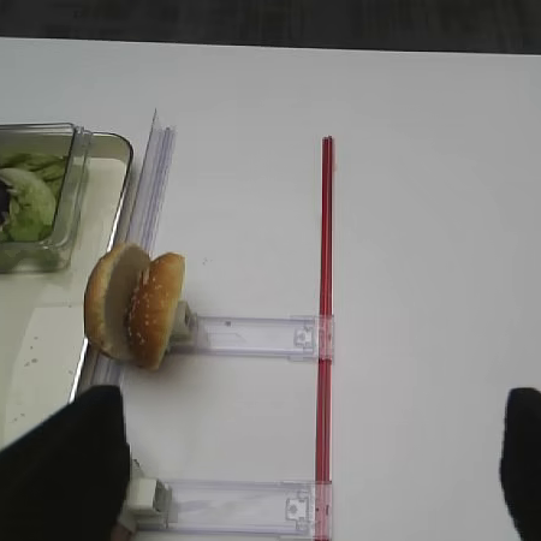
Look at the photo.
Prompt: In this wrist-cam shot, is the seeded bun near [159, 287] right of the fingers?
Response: no

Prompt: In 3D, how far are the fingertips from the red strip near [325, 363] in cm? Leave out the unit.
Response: 35.8

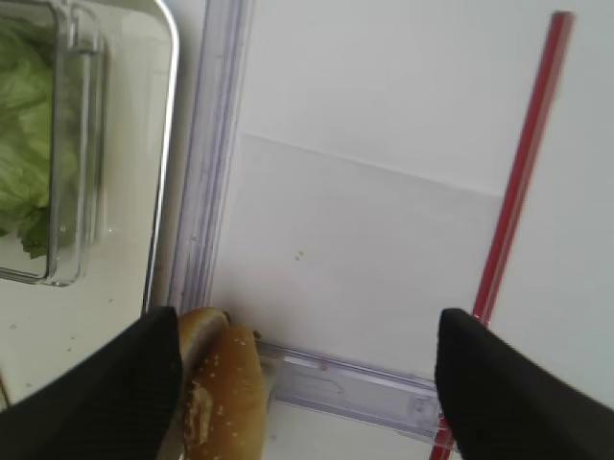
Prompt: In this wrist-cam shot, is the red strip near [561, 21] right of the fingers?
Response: yes

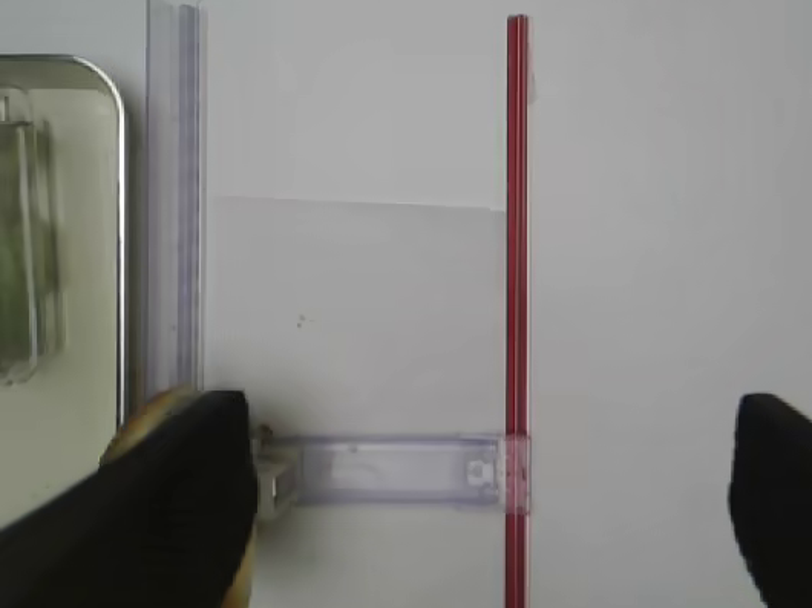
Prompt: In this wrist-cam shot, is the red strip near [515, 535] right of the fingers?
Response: yes

